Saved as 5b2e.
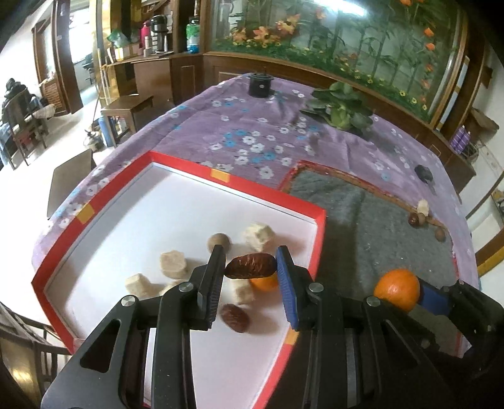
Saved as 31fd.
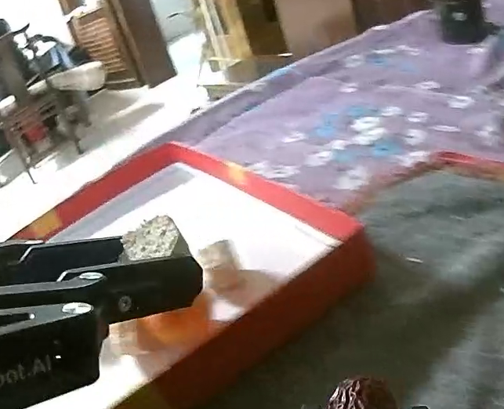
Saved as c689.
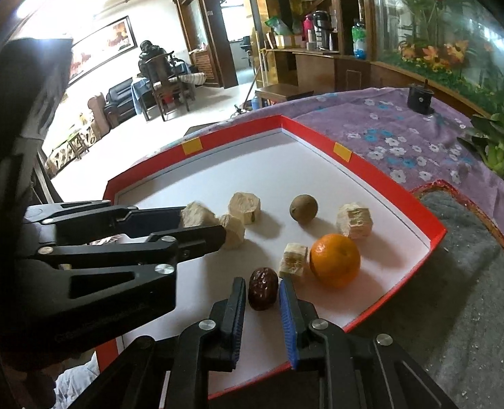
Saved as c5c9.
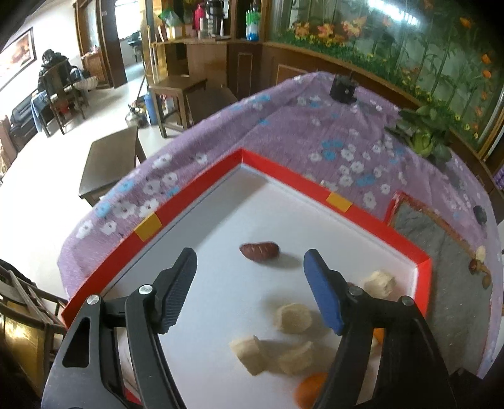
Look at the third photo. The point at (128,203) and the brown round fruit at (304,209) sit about eight inches from each other.
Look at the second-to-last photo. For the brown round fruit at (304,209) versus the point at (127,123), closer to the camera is the brown round fruit at (304,209).
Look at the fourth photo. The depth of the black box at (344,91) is fifteen inches.
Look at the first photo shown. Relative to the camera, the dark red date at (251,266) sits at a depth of five inches.
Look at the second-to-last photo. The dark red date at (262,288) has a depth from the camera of five inches.
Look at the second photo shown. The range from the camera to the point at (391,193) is twelve inches.
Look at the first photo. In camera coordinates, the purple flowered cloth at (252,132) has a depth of fourteen inches.
